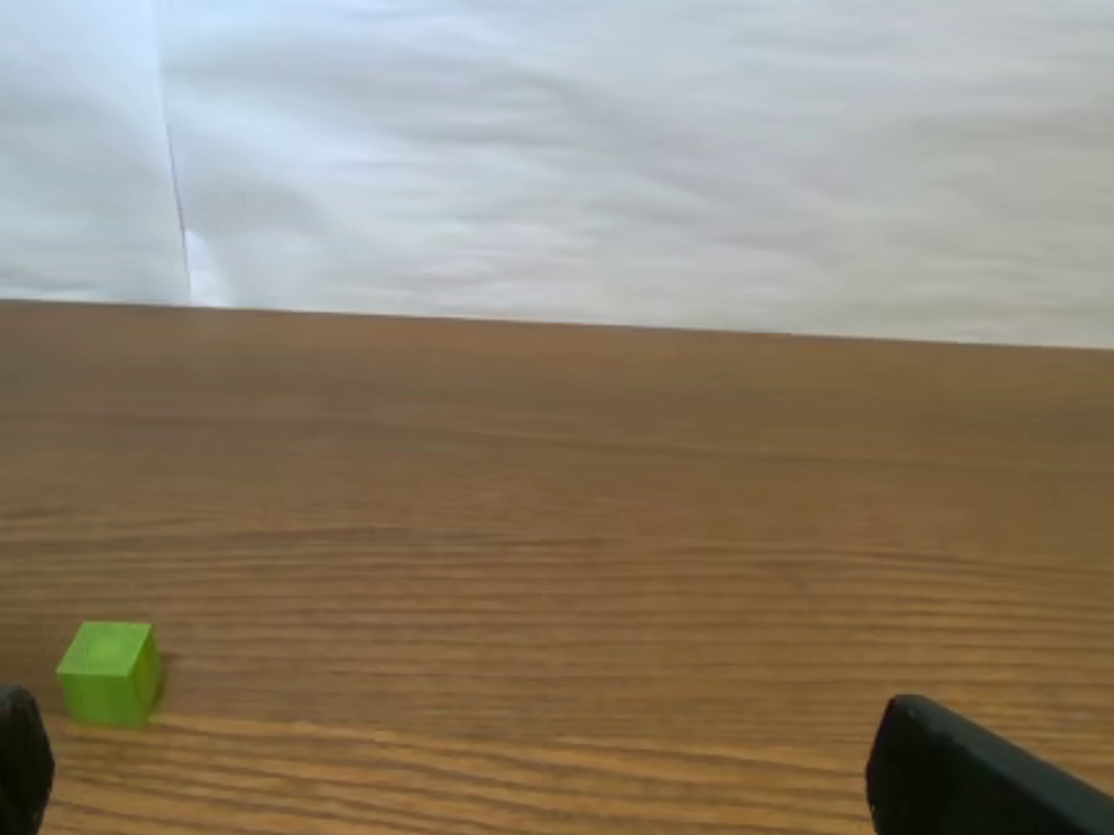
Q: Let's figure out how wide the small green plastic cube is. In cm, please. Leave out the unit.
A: 3.5
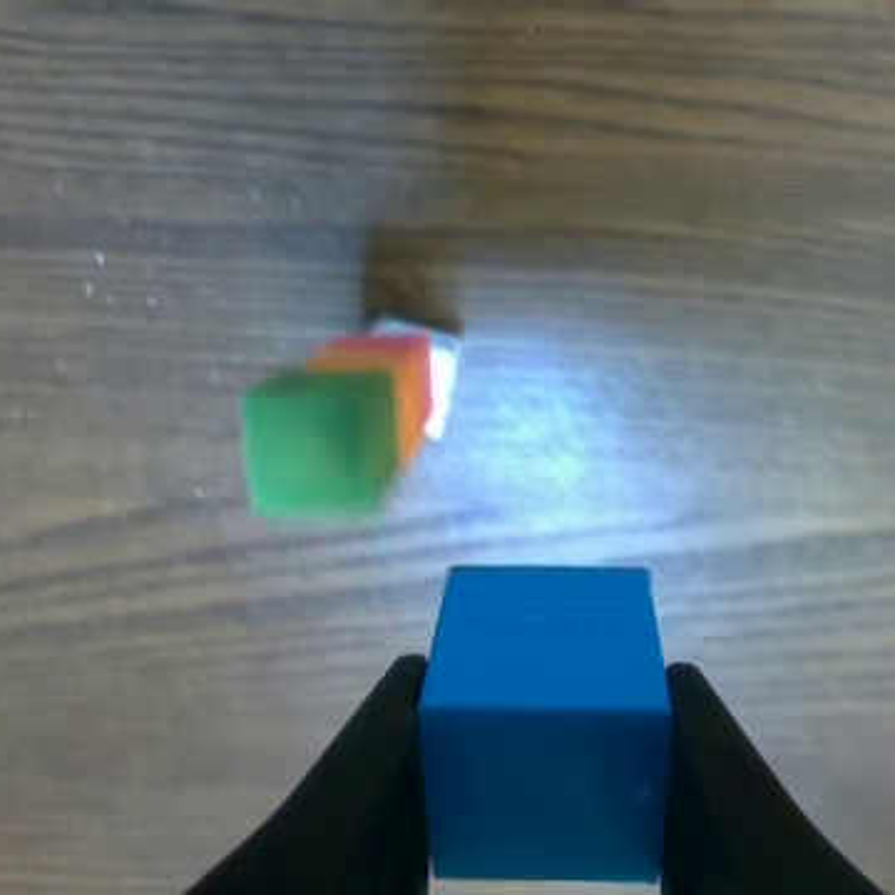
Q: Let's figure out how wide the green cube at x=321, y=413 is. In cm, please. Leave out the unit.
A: 3.1
